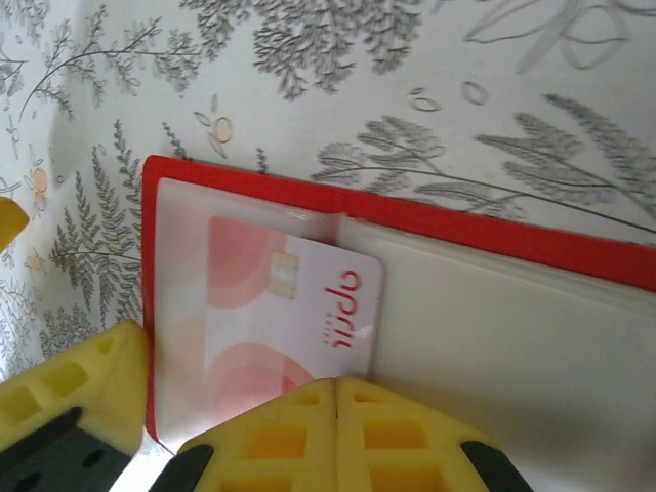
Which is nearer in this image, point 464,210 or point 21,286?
point 464,210

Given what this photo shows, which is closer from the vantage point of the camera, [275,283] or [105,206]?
[275,283]

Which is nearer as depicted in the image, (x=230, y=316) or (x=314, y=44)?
(x=314, y=44)

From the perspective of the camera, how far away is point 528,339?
3.02 inches

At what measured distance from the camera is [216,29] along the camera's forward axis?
0.11 metres

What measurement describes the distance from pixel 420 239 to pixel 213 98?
0.249 feet

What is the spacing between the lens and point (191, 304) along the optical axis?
0.418 ft

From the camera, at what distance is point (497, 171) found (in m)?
0.08

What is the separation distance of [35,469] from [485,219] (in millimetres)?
122

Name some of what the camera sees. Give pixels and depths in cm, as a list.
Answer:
- credit card [277, 308]: 10.7 cm
- red card holder [461, 231]: 8.3 cm

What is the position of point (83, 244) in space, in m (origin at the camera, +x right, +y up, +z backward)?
(-0.108, 0.001, -0.173)

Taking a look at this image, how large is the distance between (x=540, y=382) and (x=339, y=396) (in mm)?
39

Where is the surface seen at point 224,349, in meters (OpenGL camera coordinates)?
(-0.032, -0.031, -0.121)

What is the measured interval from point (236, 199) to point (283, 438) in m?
0.06

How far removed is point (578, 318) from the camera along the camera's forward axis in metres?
0.07

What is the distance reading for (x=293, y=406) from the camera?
76 millimetres

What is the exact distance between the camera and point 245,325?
0.12 m

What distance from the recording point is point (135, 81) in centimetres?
13.8
